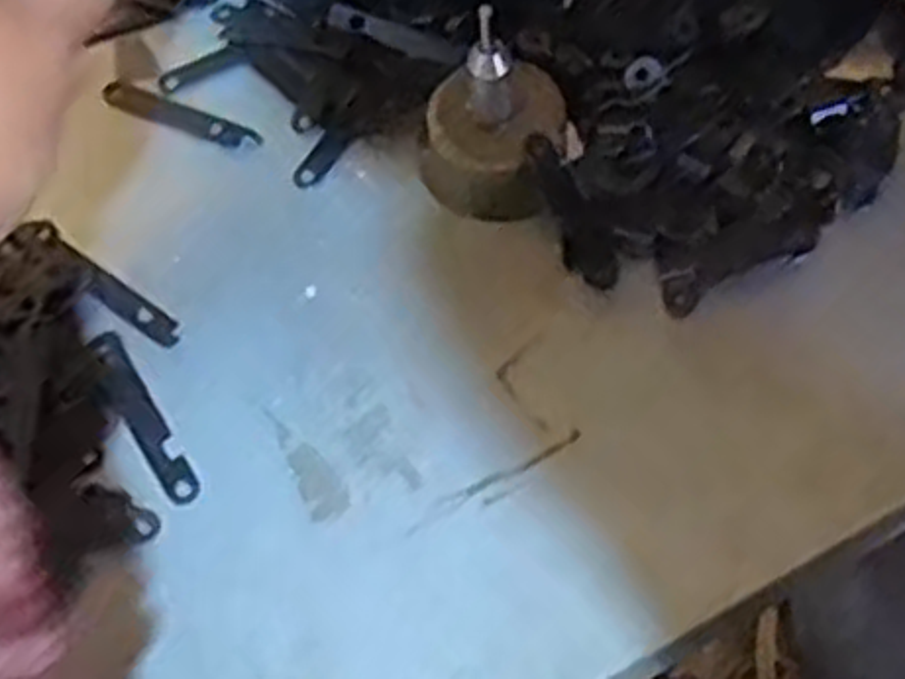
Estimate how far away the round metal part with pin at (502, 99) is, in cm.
36.6
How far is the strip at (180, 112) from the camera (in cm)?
39.9
